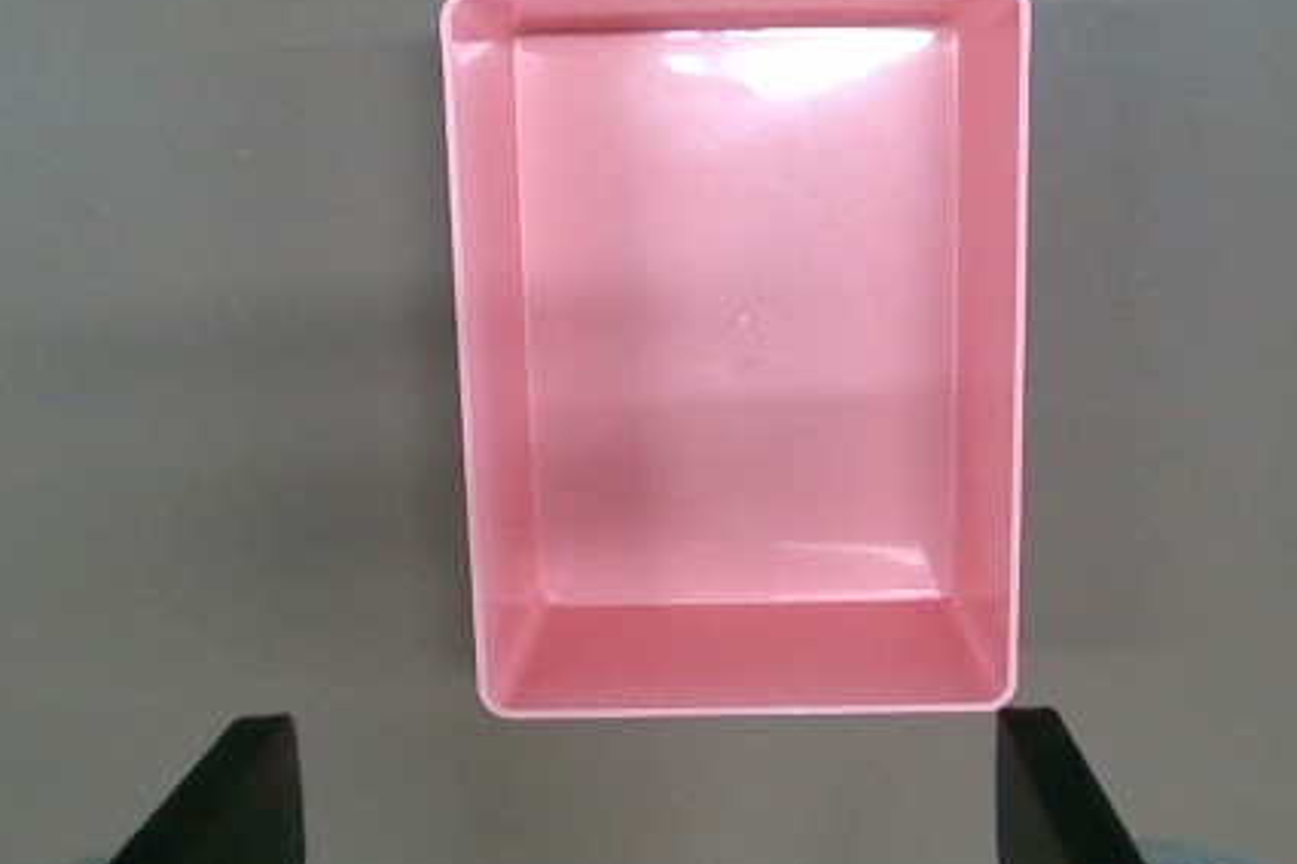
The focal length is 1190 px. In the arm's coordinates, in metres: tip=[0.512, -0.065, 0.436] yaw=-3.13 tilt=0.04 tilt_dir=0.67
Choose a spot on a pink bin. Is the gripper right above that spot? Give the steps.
Pink bin: at (737, 196)
Where the gripper would land: (728, 294)
Gap right in the picture ≈ 0.005 m
Gap up in the picture ≈ 0.049 m
Picture right, in the arm's axes = (cos(yaw), sin(yaw)) = (cos(-3.13), sin(-3.13)) = (-1.000, -0.012)
Picture up, in the arm's axes = (-sin(yaw), cos(yaw)) = (0.012, -1.000)
Move = gap right × picture right + gap up × picture up = 0.005 × (-1.000, -0.012) + 0.049 × (0.012, -1.000) = (-0.004, -0.049) m
Target = tip + move = (0.512, -0.065) + (-0.004, -0.049) = (0.508, -0.114) m
Length of the move = √((-0.004)² + (-0.049)²) = 0.049 m
Lined up (within 0.02 m)? 0.049 ≥ 0.02, so no
